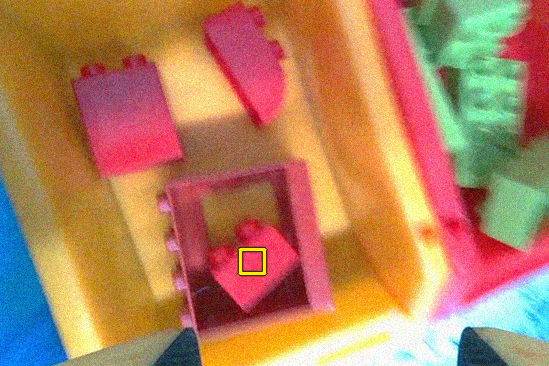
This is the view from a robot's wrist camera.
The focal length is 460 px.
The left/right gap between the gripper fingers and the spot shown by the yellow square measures 3.0 cm to the left.
